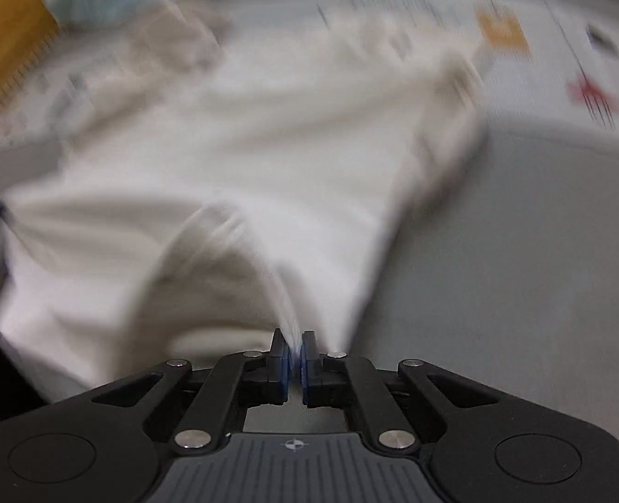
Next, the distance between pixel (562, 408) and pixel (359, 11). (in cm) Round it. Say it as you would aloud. Forty-six centimetres
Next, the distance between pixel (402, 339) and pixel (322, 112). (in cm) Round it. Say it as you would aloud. Eighteen centimetres
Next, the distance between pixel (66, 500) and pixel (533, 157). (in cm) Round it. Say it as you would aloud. Thirty-one centimetres
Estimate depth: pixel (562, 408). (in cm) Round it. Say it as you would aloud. Sixteen centimetres
